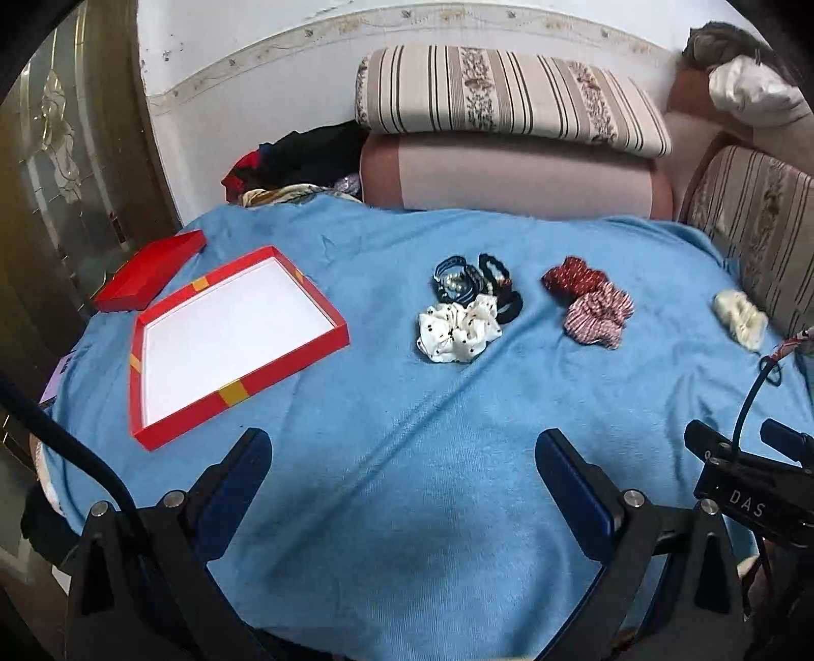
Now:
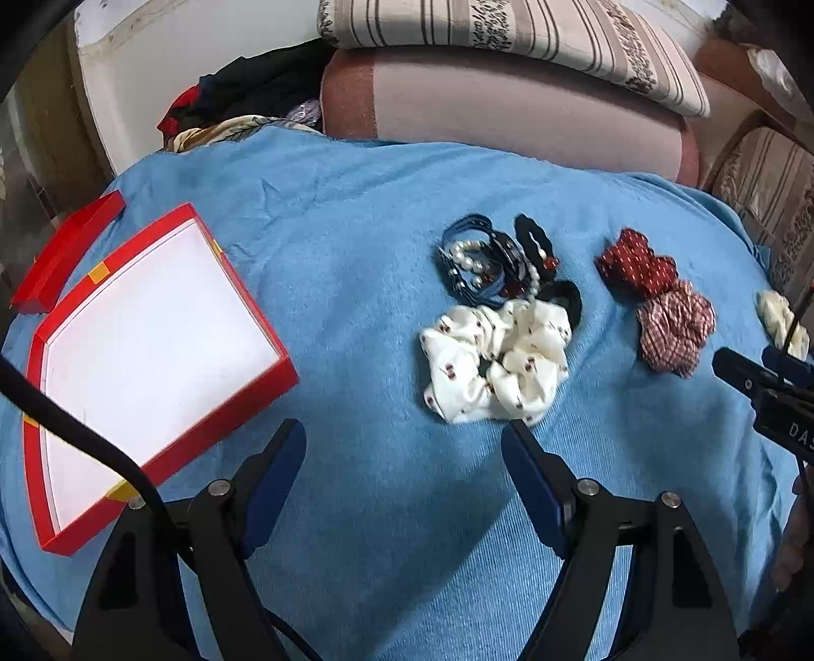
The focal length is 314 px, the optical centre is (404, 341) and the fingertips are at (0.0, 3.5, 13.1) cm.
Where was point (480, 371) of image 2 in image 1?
[449, 333]
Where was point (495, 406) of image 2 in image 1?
[455, 348]
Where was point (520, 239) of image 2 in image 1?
[481, 267]
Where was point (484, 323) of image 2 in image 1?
[452, 309]
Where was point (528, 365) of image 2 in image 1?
[469, 322]
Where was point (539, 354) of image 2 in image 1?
[476, 318]
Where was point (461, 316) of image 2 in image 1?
[440, 307]
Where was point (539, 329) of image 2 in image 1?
[476, 306]
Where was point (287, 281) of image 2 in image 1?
[342, 295]
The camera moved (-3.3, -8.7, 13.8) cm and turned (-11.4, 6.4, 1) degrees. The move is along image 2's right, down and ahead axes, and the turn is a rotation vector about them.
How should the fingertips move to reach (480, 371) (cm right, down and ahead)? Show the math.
In image 1: (449, 333)
Lens distortion: small
Corrected for the turn = (449, 333) rotated by (11.4, -6.4, -1) degrees = (413, 269)
Disparity in y = 269 − 371 = -102 px
Pixels from centre = 269 − 341 = -72 px
Depth = (focal length × move down − pixels from centre × move ahead) / disparity = (314 × (-8.7) − (-72) × 13.8) / (-102) = (-2731.8 − (-993.6)) / (-102) = -1738.2 / (-102) = 17.0 cm
Right of the camera = (x − centre x) × depth / focal length = (480 − 404) × 17.0 / 314 = 4.1 cm
Down from the camera = (y − centre y) × depth / focal length = (371 − 341) × 17.0 / 314 = 1.6 cm
Offset = (right, down, depth) − fingertips = (4.1, 1.6, 17.0) − (0.0, 3.5, 13.1) = (4.1, -1.9, 3.9) cm
Between the fingers? no
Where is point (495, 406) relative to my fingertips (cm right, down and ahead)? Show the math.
In image 1: (455, 348)
Lens distortion: small
Corrected for the turn = (455, 348) rotated by (11.4, -6.4, -1) degrees = (419, 285)
Disparity in y = 285 − 406 = -121 px
Pixels from centre = 285 − 341 = -56 px
Depth = (focal length × move down − pixels from centre × move ahead) / disparity = (314 × (-8.7) − (-56) × 13.8) / (-121) = (-2731.8 − (-772.8)) / (-121) = -1959 / (-121) = 16.2 cm
Right of the camera ≈ 4.9 cm
Down from the camera ≈ 3.5 cm
Offset = (right, down, depth) − fingertips = (4.9, 3.5, 16.2) − (0.0, 3.5, 13.1) = (4.9, 0.0, 3.1) cm
Between the fingers? no
